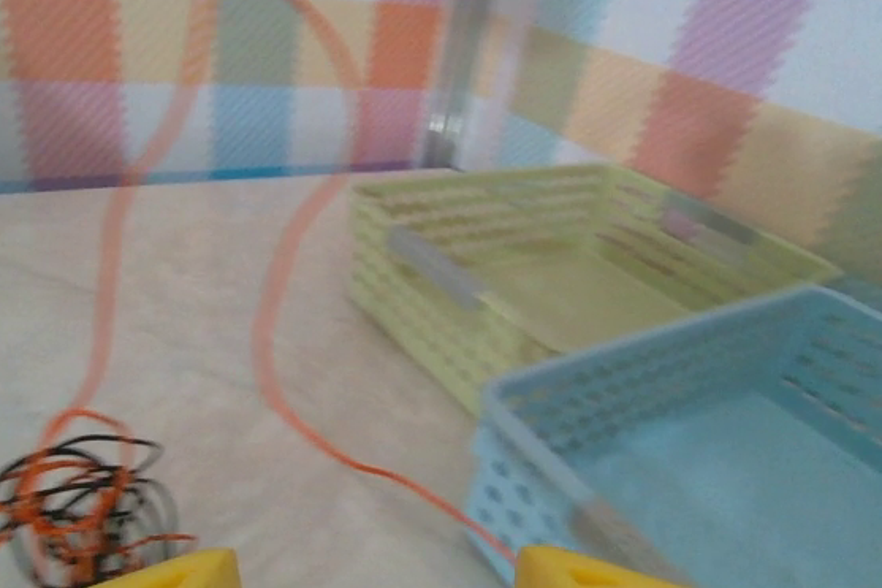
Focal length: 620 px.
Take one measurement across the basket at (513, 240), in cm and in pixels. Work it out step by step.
Real size ≈ 33.2 cm
Opposite edges: (357, 303), (829, 264)
Apparent size = √((829 - 357)² + (303 - 264)²) = 474 px
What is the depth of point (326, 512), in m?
0.29
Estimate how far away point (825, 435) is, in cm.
39.4
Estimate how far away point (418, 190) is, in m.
0.45
